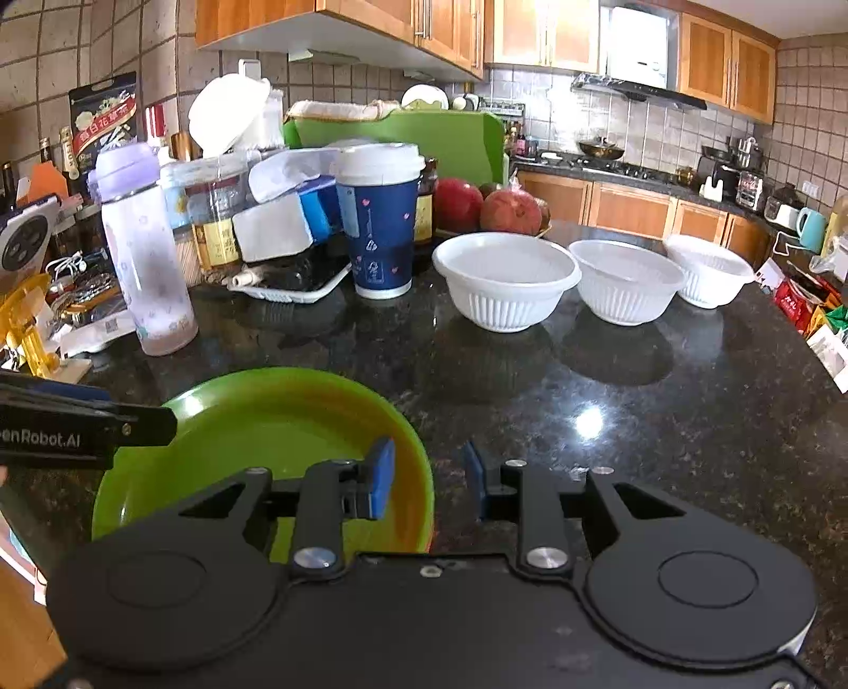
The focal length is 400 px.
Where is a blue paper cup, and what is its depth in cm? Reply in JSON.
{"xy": [379, 218], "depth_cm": 34.5}
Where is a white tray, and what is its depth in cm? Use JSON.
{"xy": [284, 295], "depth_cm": 37.0}
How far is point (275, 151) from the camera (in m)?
0.44
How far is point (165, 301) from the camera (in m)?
0.30
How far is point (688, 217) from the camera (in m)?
2.14
